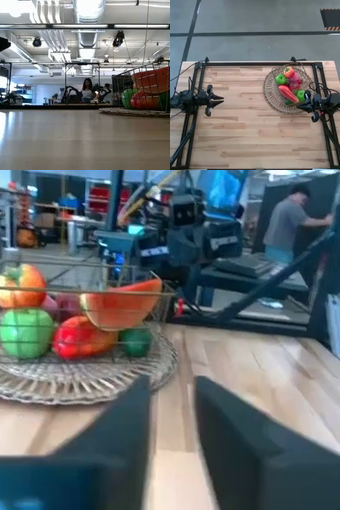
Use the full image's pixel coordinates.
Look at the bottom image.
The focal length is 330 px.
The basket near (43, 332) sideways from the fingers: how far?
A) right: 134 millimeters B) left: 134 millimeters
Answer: B) left: 134 millimeters
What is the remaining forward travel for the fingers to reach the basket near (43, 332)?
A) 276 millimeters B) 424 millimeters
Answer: A) 276 millimeters
